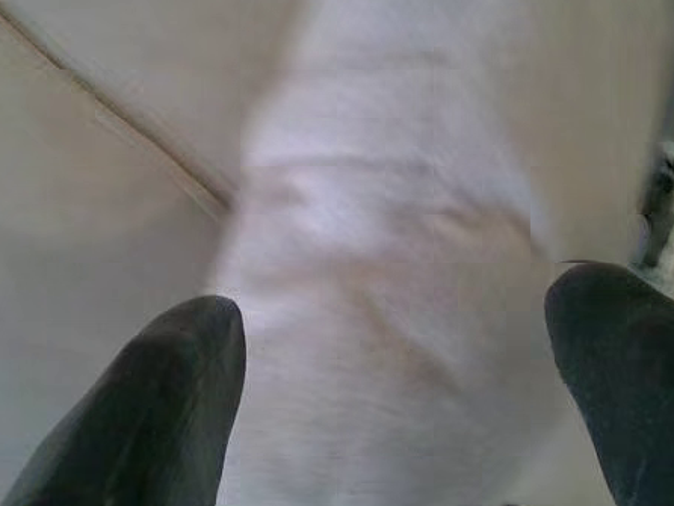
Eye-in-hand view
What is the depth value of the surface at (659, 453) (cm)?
7 centimetres.
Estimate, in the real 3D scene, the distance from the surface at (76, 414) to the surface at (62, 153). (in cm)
29 centimetres.
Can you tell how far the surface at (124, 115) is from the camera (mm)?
346 millimetres.
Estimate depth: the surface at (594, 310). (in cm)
9 centimetres.
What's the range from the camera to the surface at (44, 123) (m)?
0.33 metres.
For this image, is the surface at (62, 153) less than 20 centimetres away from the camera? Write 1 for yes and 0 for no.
0
